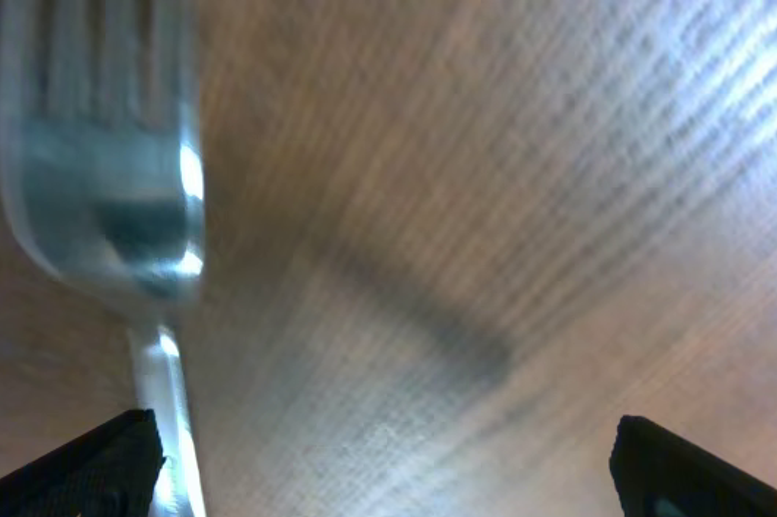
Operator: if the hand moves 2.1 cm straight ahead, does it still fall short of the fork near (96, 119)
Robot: no
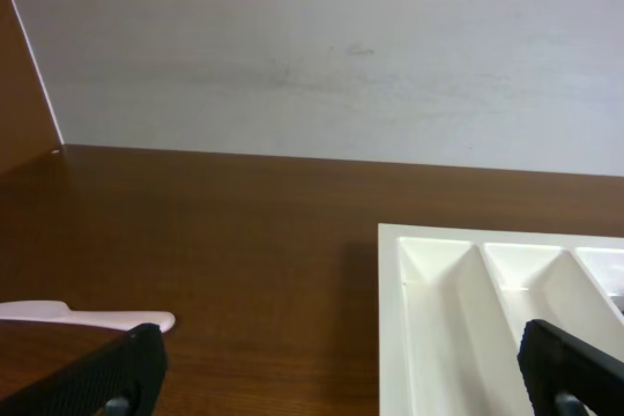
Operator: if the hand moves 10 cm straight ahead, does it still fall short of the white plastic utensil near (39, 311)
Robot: yes
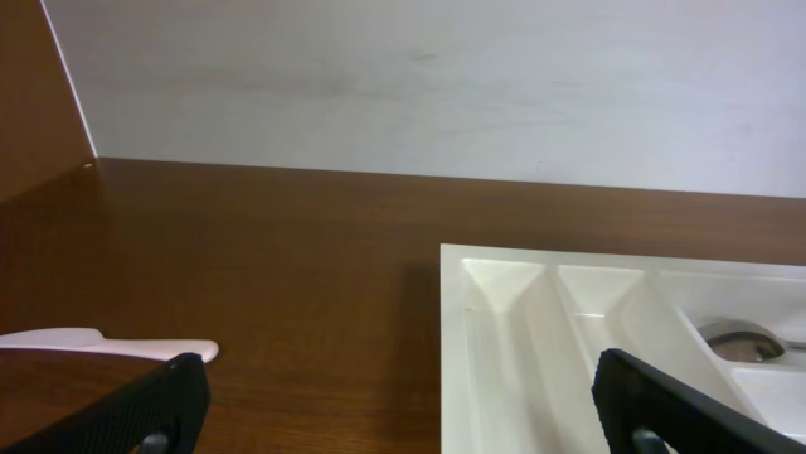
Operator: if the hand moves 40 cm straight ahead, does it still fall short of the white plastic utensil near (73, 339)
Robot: no
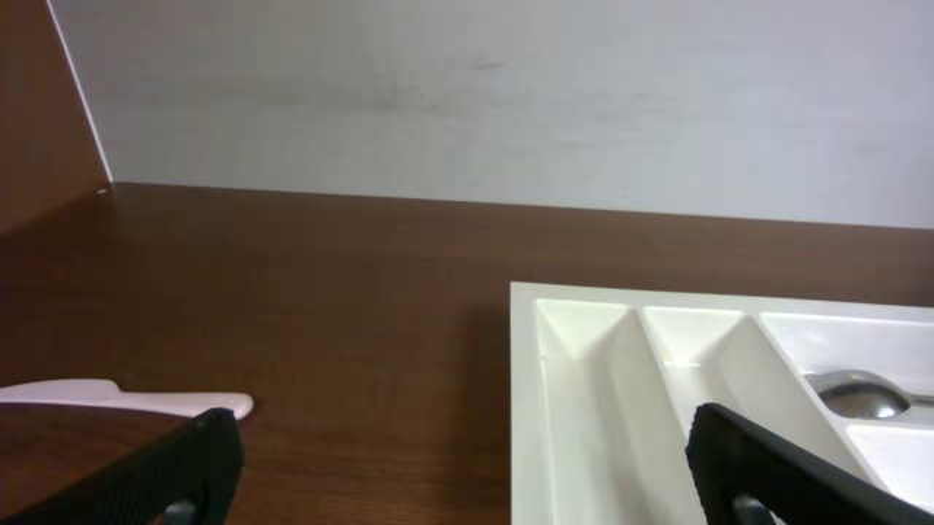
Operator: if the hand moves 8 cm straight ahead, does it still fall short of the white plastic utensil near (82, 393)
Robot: yes
